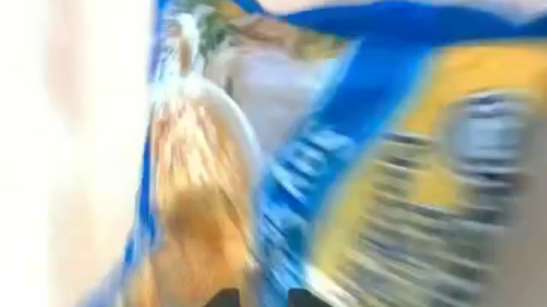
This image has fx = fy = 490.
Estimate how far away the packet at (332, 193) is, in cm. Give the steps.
Real size ~ 11.0 cm
Edges: (145, 146), (498, 236)
Size in the image = sqrt((498 - 145)**2 + (236 - 146)**2) = 364 px
Depth = focal length * real size / size in the image = 490 * 11.0 / 364 = 14.8 cm
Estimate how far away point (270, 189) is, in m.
0.145
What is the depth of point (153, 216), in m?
0.163
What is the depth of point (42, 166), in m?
0.186
